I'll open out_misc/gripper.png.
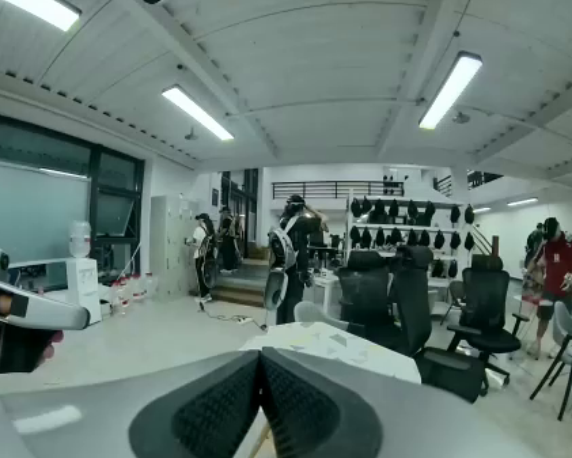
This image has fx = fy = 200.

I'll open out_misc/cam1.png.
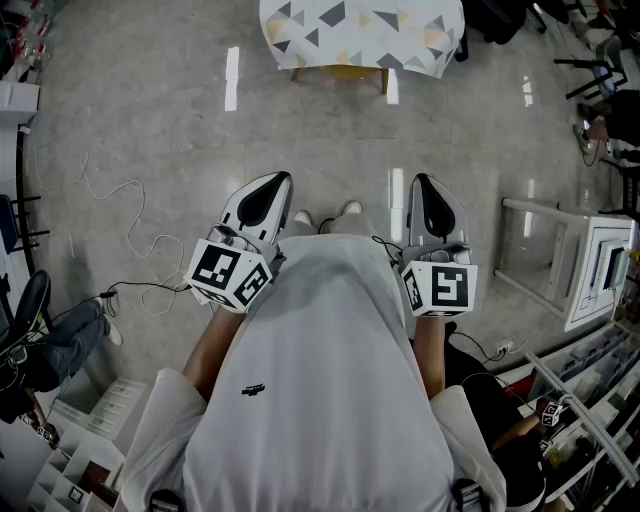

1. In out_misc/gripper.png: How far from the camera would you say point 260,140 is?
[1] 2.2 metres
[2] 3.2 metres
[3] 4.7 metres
2
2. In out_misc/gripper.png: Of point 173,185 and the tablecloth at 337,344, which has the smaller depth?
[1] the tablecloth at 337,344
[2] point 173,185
1
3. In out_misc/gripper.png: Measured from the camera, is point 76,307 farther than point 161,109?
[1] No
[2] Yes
1
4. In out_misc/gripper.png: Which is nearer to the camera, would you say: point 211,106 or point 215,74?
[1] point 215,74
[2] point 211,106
1
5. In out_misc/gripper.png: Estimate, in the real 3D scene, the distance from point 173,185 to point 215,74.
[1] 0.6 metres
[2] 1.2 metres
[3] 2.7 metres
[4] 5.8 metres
3
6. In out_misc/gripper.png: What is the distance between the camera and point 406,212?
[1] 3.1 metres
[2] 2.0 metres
1
